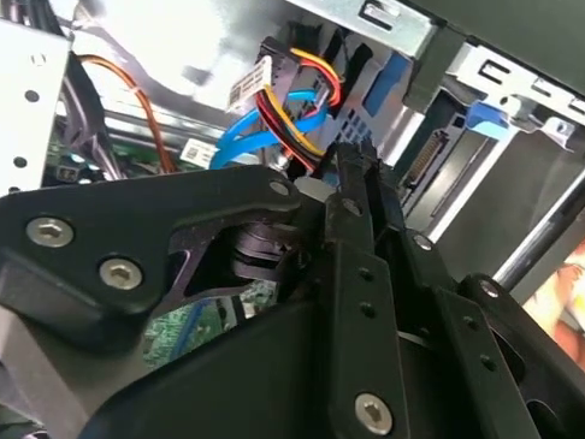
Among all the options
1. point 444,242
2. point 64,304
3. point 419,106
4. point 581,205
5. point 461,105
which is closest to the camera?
point 64,304

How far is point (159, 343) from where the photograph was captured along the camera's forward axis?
1.372 feet

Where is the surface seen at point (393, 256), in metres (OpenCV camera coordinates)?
(0.026, 0.010, 0.124)

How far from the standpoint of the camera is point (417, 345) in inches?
3.51

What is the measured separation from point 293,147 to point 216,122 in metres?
0.168

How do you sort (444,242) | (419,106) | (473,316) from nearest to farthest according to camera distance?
(473,316) → (419,106) → (444,242)

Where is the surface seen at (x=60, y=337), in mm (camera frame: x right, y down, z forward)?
(-32, 17, 69)

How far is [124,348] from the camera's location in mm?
72

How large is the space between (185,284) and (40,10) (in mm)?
90

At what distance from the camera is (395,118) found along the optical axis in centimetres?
18.7

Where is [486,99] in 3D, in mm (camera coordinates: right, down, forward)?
(69, -43, 164)

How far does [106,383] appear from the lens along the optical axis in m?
0.067

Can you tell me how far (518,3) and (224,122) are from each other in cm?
22.0

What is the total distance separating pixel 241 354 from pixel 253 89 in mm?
112

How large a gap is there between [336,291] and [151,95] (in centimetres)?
24.8

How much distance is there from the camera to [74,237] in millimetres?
73

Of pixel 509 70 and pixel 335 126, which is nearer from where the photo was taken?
pixel 509 70

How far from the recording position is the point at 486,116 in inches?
6.70

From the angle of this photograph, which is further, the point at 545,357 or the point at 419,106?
the point at 419,106

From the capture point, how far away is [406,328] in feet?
0.345

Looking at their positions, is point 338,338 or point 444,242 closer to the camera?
point 338,338

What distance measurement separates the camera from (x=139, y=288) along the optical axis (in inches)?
2.80

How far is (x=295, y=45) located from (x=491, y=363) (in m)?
0.212
